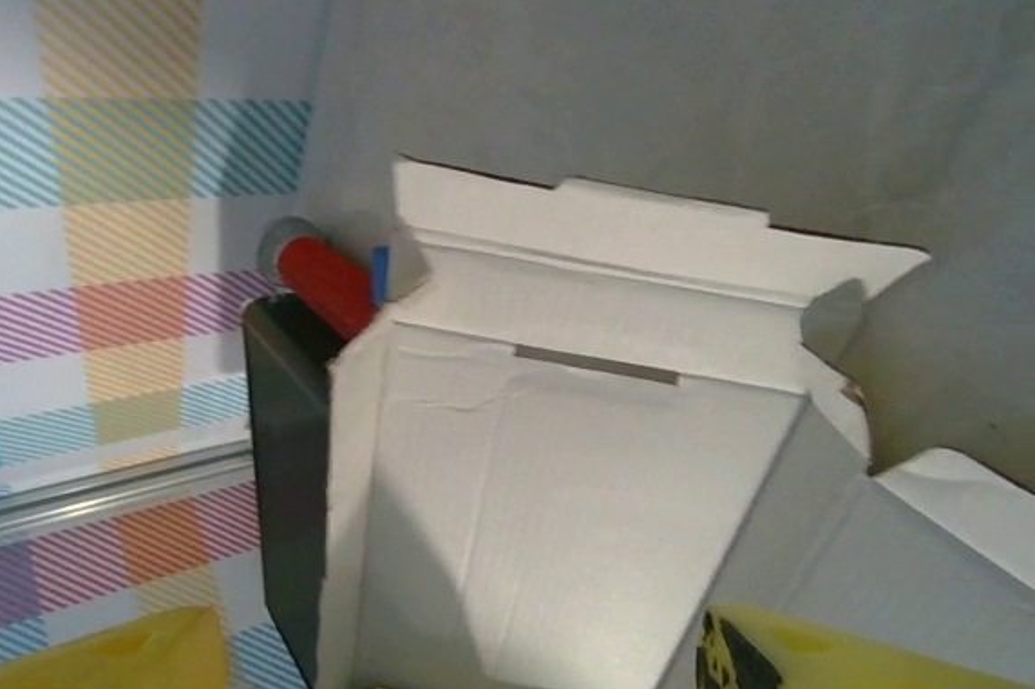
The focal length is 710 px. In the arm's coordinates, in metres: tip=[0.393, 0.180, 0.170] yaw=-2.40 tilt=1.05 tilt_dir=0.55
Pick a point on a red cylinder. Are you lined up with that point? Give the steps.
Red cylinder: at (322, 284)
Where the gripper would land if lowered vertically: (1025, 421)
Error right in the image ≈ -0.348 m
Error up in the image ≈ -0.012 m, after correcting for the viewing angle (in raw pixels, the point is above the landing spot)
Image right, in the arm's axes = (cos(yaw), sin(yaw)) = (cos(-2.40), sin(-2.40)) = (-0.737, -0.675)
Image up, in the arm's axes = (-sin(yaw), cos(yaw)) = (0.675, -0.737)
Move = error right × image right + error up × image up = -0.348 × (-0.737, -0.675) + (-0.012) × (0.675, -0.737) = (0.248, 0.244) m
New position = tip + move = (0.393, 0.180) + (0.248, 0.244) = (0.641, 0.424) m
Distance to move = √(0.248² + 0.244²) = 0.348 m
Lined up (within 0.02 m)? 0.348 ≥ 0.02, so no
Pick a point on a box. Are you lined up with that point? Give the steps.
Box: at (583, 481)
Where the gripper would land if lowered vertically: (1025, 421)
Error right in the image ≈ -0.097 m
Error up in the image ≈ -0.042 m
Image right, in the arm's axes = (cos(yaw), sin(yaw)) = (cos(-2.40), sin(-2.40)) = (-0.737, -0.675)
Image up, in the arm's axes = (-sin(yaw), cos(yaw)) = (0.675, -0.737)
Move = error right × image right + error up × image up = -0.097 × (-0.737, -0.675) + (-0.042) × (0.675, -0.737) = (0.043, 0.096) m
New position = tip + move = (0.393, 0.180) + (0.043, 0.096) = (0.436, 0.276) m
Distance to move = √(0.043² + 0.096²) = 0.105 m
Lined up (within 0.02 m)? 0.105 ≥ 0.02, so no
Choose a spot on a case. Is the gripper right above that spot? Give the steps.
Case: at (286, 463)
Where the gripper would land if lowered vertically: (1025, 421)
Error right in the image ≈ -0.368 m
Error up in the image ≈ -0.132 m
Image right, in the arm's axes = (cos(yaw), sin(yaw)) = (cos(-2.40), sin(-2.40)) = (-0.737, -0.675)
Image up, in the arm's axes = (-sin(yaw), cos(yaw)) = (0.675, -0.737)
Move = error right × image right + error up × image up = -0.368 × (-0.737, -0.675) + (-0.132) × (0.675, -0.737) = (0.182, 0.346) m
New position = tip + move = (0.393, 0.180) + (0.182, 0.346) = (0.575, 0.526) m
Distance to move = √(0.182² + 0.346²) = 0.391 m
Lined up (within 0.02 m)? 0.391 ≥ 0.02, so no
